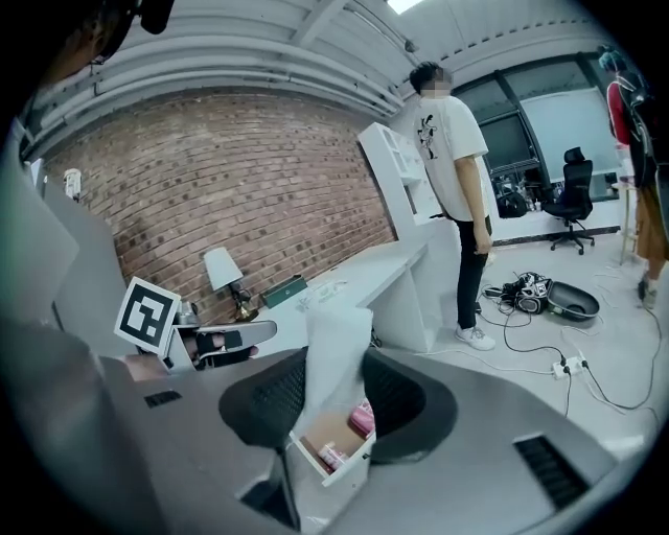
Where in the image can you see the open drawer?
(332, 446)

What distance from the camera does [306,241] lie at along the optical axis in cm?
114.8

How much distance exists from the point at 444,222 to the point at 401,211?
1.570 feet

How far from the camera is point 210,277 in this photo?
2.195 ft

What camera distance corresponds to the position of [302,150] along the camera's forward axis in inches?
46.90

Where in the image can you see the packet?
(336, 355)

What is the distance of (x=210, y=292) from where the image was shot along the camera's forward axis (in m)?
0.746

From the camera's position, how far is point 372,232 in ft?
5.338

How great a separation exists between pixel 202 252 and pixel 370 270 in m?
0.937

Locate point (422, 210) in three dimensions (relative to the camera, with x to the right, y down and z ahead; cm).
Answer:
(117.0, -75.4, 189.2)

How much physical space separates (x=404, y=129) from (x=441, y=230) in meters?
2.299

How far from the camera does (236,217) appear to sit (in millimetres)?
863

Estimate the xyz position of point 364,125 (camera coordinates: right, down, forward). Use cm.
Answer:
(42.6, -208.2, 185.3)

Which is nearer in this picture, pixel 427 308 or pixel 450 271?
pixel 427 308

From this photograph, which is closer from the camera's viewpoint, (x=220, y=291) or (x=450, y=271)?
(x=220, y=291)

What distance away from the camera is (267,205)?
3.238ft

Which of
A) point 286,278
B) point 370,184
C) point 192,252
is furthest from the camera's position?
point 370,184

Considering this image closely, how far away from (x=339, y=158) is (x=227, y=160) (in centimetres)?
107.1

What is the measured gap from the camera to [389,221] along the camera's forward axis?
184.9 centimetres
